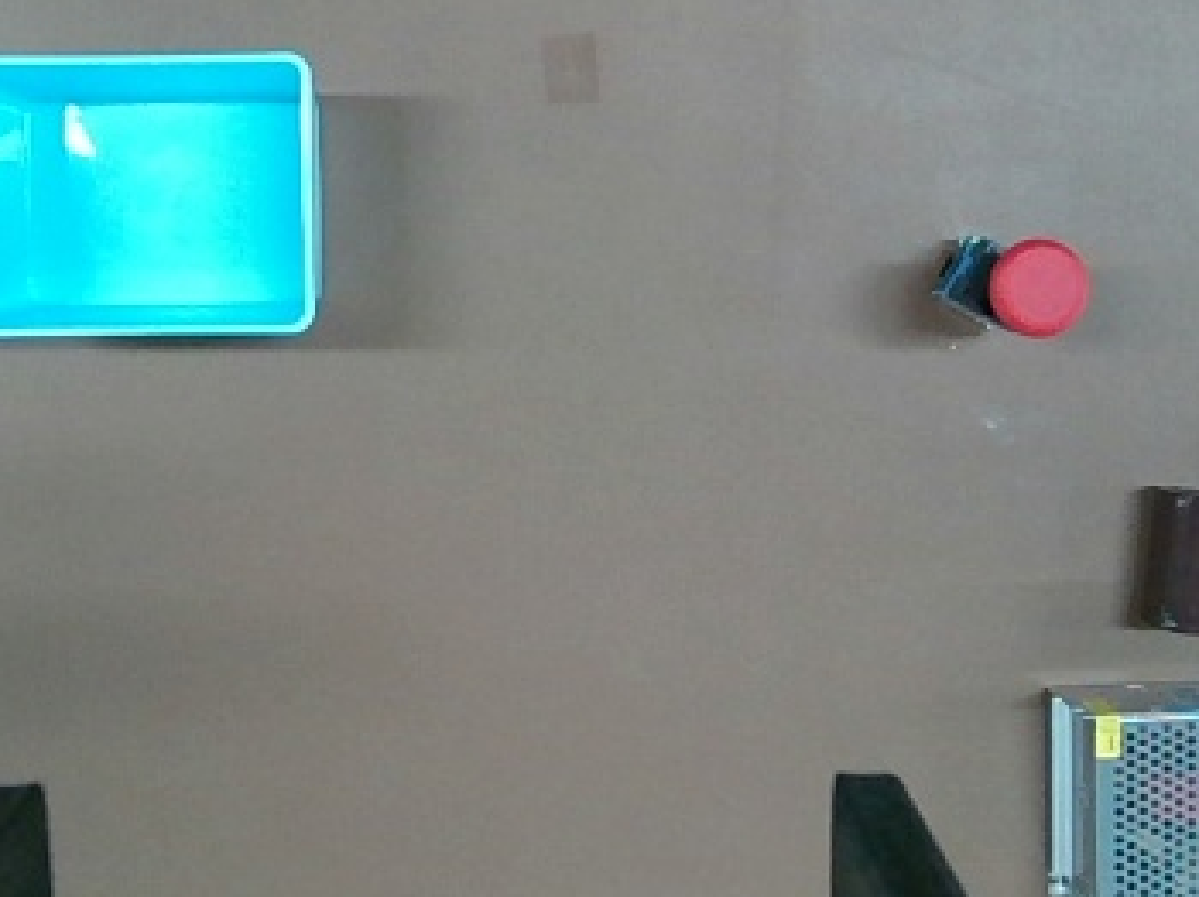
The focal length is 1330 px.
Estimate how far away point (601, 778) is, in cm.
59.9
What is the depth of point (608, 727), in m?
0.599
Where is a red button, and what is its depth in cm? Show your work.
Pixel: (1043, 285)
Endpoints: (988, 289), (1087, 289)
Apparent span = 1087 - 988 = 99 px
Actual span ≈ 3.9 cm
Distance = focal length * actual span / apparent span = 1330 * 3.9 / 99 = 52.4 cm
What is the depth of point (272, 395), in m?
0.589
